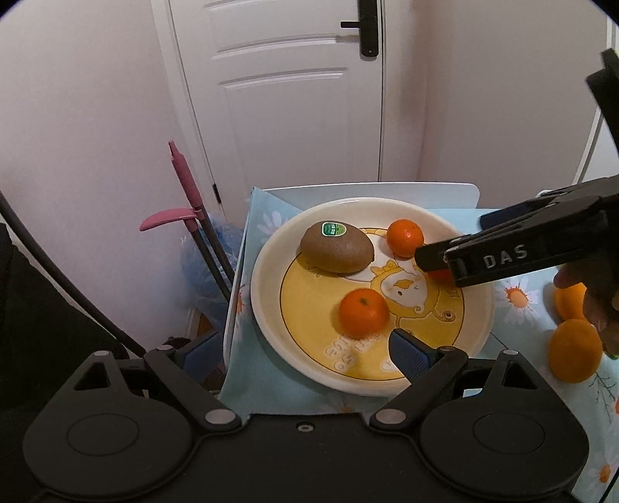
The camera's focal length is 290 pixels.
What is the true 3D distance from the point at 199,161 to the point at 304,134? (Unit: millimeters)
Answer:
479 millimeters.
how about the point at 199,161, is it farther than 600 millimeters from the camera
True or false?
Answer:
True.
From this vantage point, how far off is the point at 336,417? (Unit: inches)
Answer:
2.4 inches.
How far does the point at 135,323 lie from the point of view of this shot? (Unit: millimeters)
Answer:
717 millimeters.
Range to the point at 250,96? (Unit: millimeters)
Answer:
970 millimeters.
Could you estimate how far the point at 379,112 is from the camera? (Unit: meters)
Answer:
1.024 meters.
